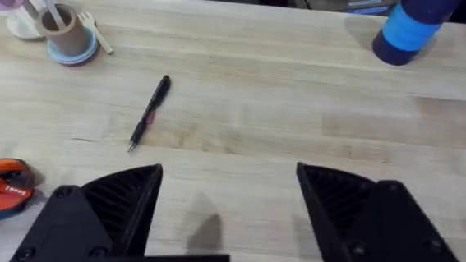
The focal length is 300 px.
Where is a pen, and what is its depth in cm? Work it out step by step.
Position in the image: (160, 91)
Edges: (129, 152), (169, 77)
Apparent size = √((169 - 129)² + (152 - 77)²) = 85 px
Physical size ≈ 13.8 cm
Depth = focal length · physical size / apparent size = 300 · 13.8 / 85 = 48.7 cm
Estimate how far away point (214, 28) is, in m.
0.552
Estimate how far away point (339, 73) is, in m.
0.518
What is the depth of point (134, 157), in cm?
44.4
